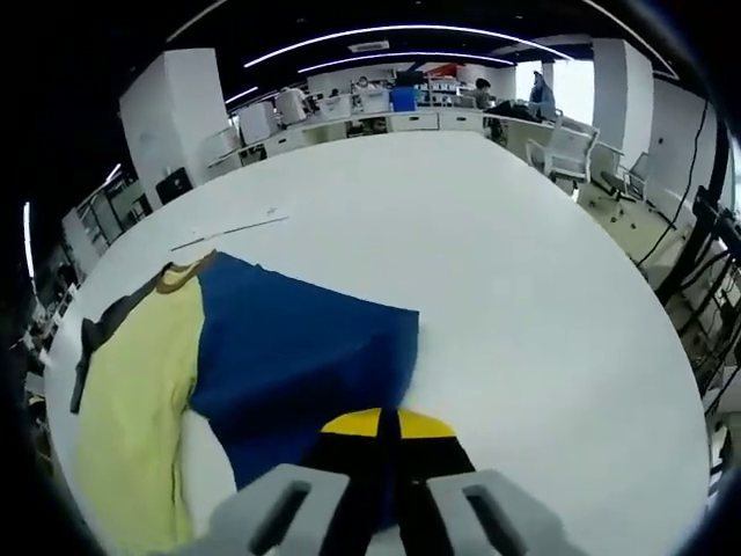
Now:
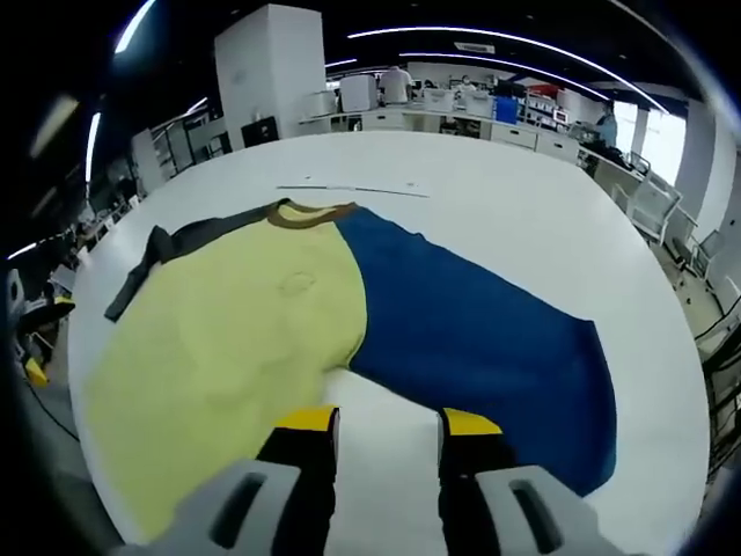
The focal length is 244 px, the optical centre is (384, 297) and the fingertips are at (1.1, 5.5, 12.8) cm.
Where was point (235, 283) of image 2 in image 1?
[136, 355]
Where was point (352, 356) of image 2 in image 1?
[192, 393]
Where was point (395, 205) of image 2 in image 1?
[251, 239]
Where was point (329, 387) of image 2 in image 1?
[187, 424]
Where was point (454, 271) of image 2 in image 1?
[283, 293]
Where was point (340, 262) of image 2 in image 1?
[195, 314]
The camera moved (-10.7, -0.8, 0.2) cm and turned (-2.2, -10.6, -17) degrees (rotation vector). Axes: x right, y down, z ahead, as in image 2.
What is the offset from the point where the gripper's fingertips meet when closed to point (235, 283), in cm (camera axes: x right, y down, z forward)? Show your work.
Same point in image 1: (136, 355)
Lens distortion: too large to triangulate
Depth: about 21.5 cm
Right of the camera: about -15.1 cm
Down from the camera: about -1.4 cm
Offset = (right, down, depth) - fingertips = (-15.1, -1.4, 21.5) - (1.1, 5.5, 12.8) = (-16.2, -6.9, 8.7) cm
Between the fingers? no
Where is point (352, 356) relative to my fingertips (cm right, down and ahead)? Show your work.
Same point in image 1: (192, 393)
Lens distortion: too large to triangulate
Depth: about 15.3 cm
Right of the camera = (x - centre x) * depth / focal length = (352 - 384) * 15.3 / 244 = -2.0 cm
Down from the camera = (y - centre y) * depth / focal length = (356 - 297) * 15.3 / 244 = 3.7 cm
Offset = (right, down, depth) - fingertips = (-2.0, 3.7, 15.3) - (1.1, 5.5, 12.8) = (-3.1, -1.8, 2.5) cm
Between the fingers? no
